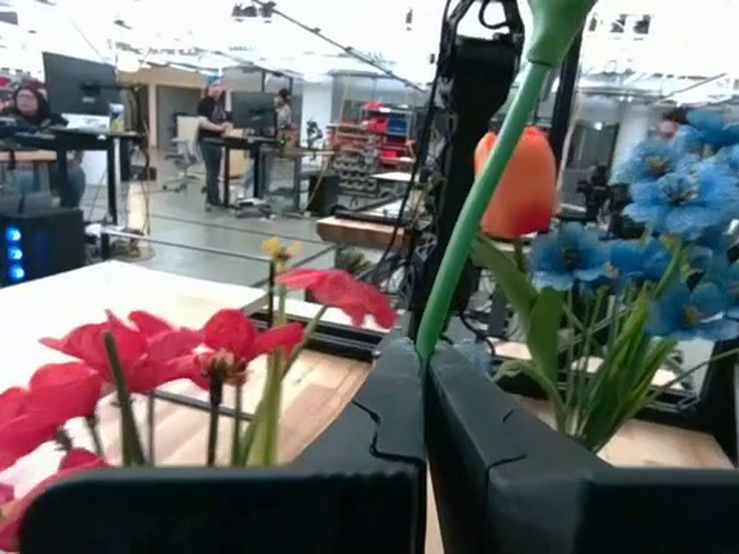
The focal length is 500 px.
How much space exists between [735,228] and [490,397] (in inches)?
7.48

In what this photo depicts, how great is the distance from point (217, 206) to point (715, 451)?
4.884 m

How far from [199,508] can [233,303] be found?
42.7cm

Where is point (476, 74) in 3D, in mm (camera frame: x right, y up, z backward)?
(116, 220, -540)

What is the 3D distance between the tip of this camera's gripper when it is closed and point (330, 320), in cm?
67.9

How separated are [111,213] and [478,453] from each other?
4.153 meters

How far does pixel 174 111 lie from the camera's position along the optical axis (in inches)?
185.99

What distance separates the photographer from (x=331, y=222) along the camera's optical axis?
1721 mm

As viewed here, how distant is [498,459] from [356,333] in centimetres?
69.4

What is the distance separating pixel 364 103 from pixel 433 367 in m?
4.900

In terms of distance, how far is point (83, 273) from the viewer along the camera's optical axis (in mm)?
487

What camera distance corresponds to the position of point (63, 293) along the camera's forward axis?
43.2 cm

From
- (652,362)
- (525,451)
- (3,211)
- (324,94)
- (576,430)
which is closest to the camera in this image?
(525,451)

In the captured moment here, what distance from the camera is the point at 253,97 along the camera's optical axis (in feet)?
15.552

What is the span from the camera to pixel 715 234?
0.207 metres

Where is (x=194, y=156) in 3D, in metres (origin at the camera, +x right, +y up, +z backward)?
(-1.681, 1.164, -4.839)

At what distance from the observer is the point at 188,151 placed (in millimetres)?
4814

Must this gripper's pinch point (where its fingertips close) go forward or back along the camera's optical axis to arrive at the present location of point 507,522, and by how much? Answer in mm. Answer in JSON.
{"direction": "back", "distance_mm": 51}

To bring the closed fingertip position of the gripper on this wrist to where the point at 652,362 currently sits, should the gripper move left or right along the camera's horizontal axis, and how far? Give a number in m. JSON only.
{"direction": "right", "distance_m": 0.131}

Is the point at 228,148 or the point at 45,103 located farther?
the point at 228,148

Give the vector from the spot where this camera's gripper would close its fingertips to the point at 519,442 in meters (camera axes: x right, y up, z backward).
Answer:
(0.007, -0.001, 0.046)

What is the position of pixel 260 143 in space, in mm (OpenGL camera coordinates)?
(-1045, 1284, -4840)

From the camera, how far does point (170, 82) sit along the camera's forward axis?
15.298 feet

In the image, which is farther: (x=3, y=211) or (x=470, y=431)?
(x=3, y=211)

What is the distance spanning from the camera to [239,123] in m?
4.794

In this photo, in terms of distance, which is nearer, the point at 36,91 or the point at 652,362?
the point at 652,362

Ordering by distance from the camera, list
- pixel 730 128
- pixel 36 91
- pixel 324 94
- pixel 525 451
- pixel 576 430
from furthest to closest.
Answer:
1. pixel 324 94
2. pixel 36 91
3. pixel 576 430
4. pixel 730 128
5. pixel 525 451
